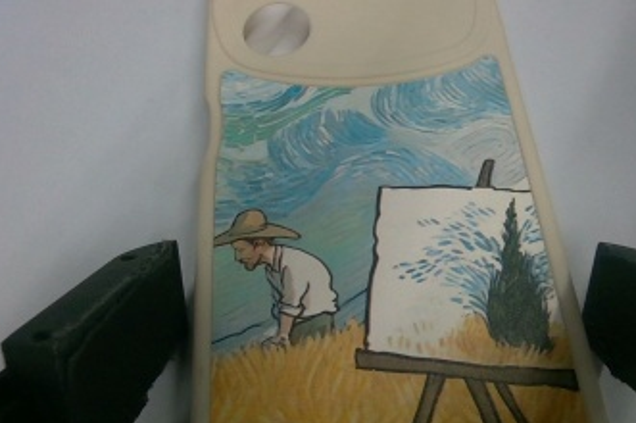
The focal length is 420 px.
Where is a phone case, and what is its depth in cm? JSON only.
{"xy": [389, 348], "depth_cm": 8.3}
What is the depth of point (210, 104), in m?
0.106
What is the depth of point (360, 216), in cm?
9.3
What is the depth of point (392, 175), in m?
0.097
